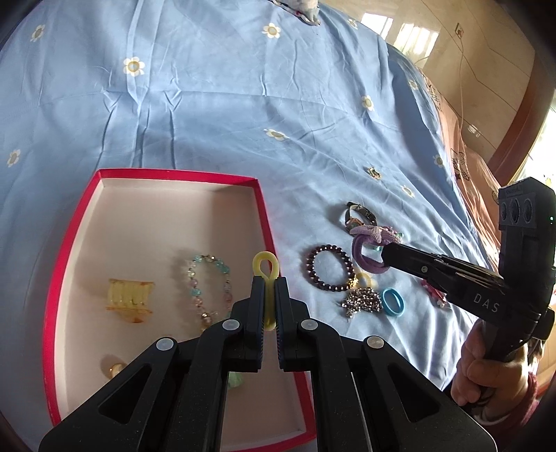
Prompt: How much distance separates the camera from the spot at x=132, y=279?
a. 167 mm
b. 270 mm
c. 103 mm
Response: a.

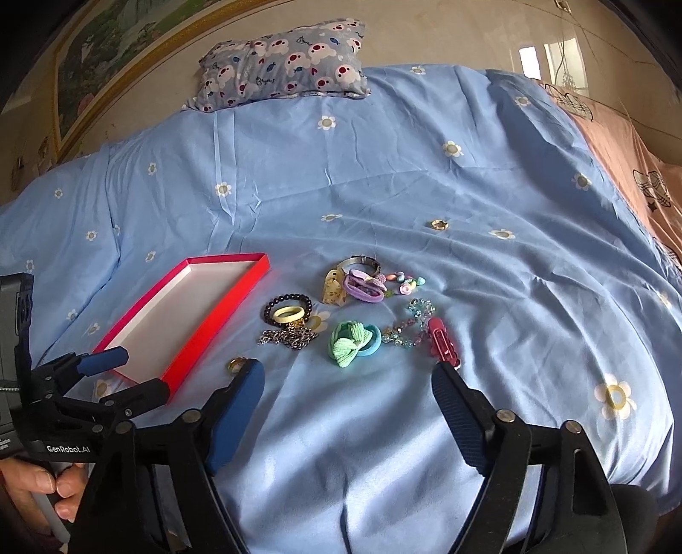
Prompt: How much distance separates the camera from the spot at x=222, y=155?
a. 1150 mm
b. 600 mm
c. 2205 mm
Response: b.

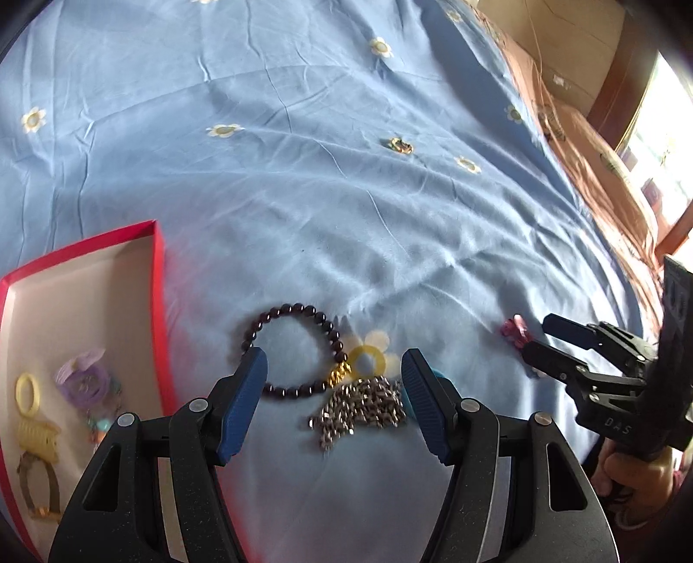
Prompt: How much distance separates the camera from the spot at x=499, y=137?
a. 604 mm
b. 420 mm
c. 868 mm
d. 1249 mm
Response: b.

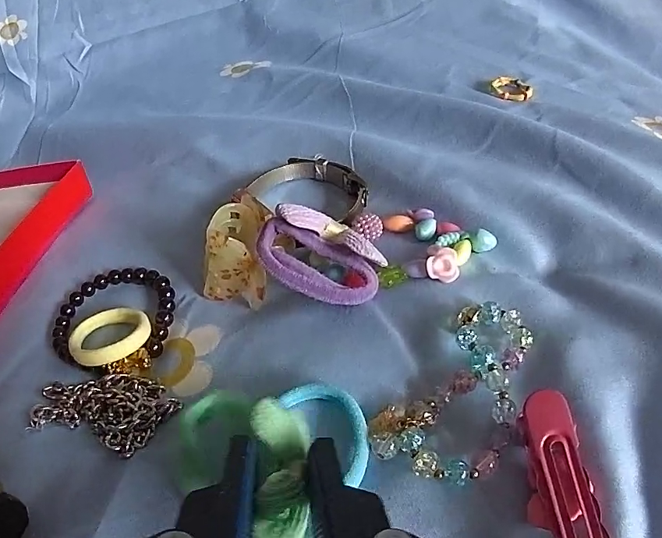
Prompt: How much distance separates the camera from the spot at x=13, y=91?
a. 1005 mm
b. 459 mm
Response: b.

